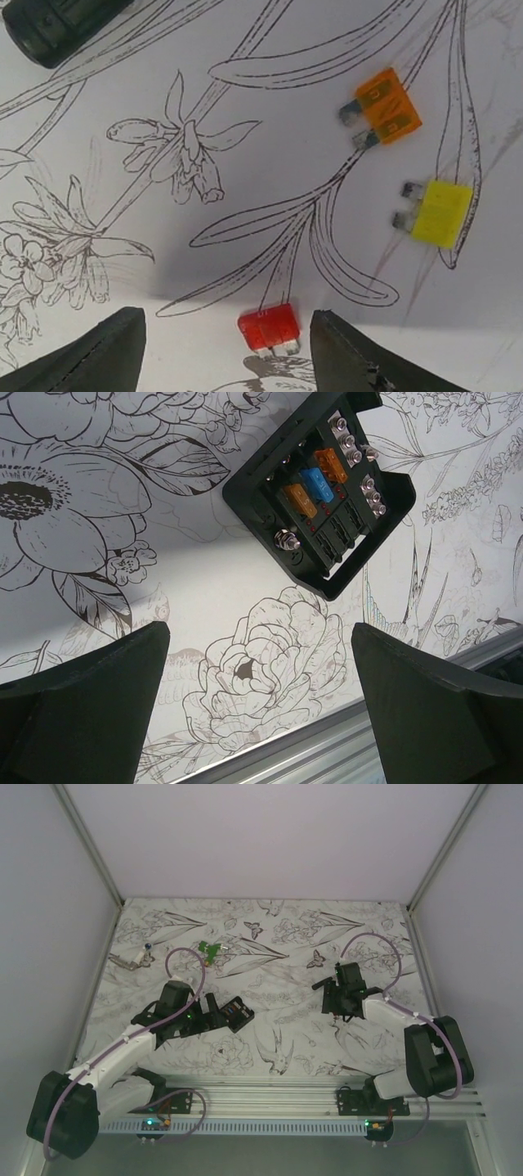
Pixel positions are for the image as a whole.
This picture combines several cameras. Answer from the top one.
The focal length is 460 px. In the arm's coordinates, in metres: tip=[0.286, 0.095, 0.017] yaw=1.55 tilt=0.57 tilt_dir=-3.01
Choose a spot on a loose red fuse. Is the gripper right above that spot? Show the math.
Loose red fuse: at (270, 329)
Going straight down, the gripper lands at: (220, 306)
Error right in the image ≈ 0.017 m
Error up in the image ≈ -0.007 m
Image right, in the arm's axes = (cos(yaw), sin(yaw)) = (cos(1.55), sin(1.55)) = (0.021, 1.000)
Image up, in the arm's axes = (-sin(yaw), cos(yaw)) = (-1.000, 0.021)
Move = error right * image right + error up * image up = 0.017 * (0.021, 1.000) + (-0.007) * (-1.000, 0.021) = (0.007, 0.017) m
New position = tip + move = (0.286, 0.095) + (0.007, 0.017) = (0.293, 0.112) m
Distance to move = sqrt(0.007^2 + 0.017^2) = 0.018 m
Lined up (within 0.02 m)? 0.018 < 0.02, so yes
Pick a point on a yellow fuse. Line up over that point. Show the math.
Yellow fuse: at (438, 210)
Going straight down, the gripper lands at: (220, 306)
Error right in the image ≈ 0.066 m
Error up in the image ≈ 0.035 m
Image right, in the arm's axes = (cos(yaw), sin(yaw)) = (cos(1.55), sin(1.55)) = (0.021, 1.000)
Image up, in the arm's axes = (-sin(yaw), cos(yaw)) = (-1.000, 0.021)
Move = error right * image right + error up * image up = 0.066 * (0.021, 1.000) + 0.035 * (-1.000, 0.021) = (-0.034, 0.067) m
New position = tip + move = (0.286, 0.095) + (-0.034, 0.067) = (0.252, 0.162) m
Distance to move = sqrt((-0.034)^2 + 0.067^2) = 0.075 m
Lined up to begin with (within 0.02 m)? 0.075 >= 0.02, so no
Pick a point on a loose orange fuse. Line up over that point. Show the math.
Loose orange fuse: at (381, 105)
Going straight down, the gripper lands at: (220, 306)
Error right in the image ≈ 0.048 m
Error up in the image ≈ 0.066 m
Image right, in the arm's axes = (cos(yaw), sin(yaw)) = (cos(1.55), sin(1.55)) = (0.021, 1.000)
Image up, in the arm's axes = (-sin(yaw), cos(yaw)) = (-1.000, 0.021)
Move = error right * image right + error up * image up = 0.048 * (0.021, 1.000) + 0.066 * (-1.000, 0.021) = (-0.065, 0.049) m
New position = tip + move = (0.286, 0.095) + (-0.065, 0.049) = (0.221, 0.144) m
Distance to move = sqrt((-0.065)^2 + 0.049^2) = 0.081 m
Lined up to begin with (within 0.02 m)? 0.081 >= 0.02, so no
